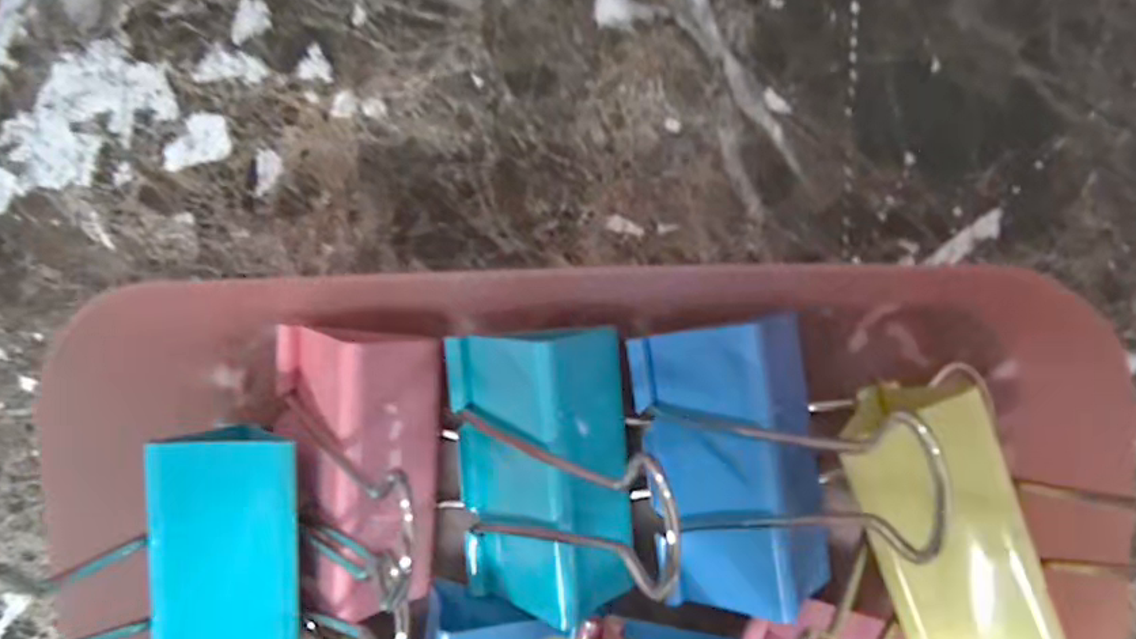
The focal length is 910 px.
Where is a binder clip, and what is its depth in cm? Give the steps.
Position in the image: (552, 468)
Opposite edges: (461, 487), (663, 474)
Size in the image = √((663 − 461)² + (487 − 474)²) = 202 px
True size ≈ 4.0 cm
Depth = focal length × true size ÷ size in the image = 910 × 4.0 ÷ 202 = 18.0 cm
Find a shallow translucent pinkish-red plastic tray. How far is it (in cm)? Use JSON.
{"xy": [1068, 411], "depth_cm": 18.3}
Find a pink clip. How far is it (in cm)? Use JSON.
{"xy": [362, 384], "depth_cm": 16.9}
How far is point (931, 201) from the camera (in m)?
0.180
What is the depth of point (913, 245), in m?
0.182
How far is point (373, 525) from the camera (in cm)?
17.7
